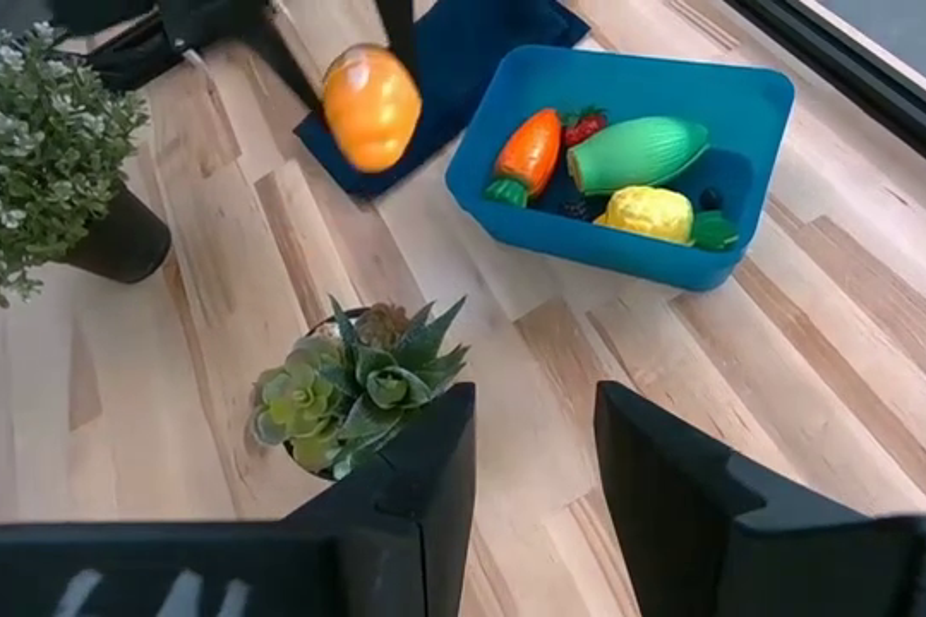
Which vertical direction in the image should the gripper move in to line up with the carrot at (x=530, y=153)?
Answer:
Up
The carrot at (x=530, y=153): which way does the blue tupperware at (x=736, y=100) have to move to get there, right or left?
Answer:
Left
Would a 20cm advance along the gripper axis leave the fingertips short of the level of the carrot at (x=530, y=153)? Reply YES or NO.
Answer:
YES
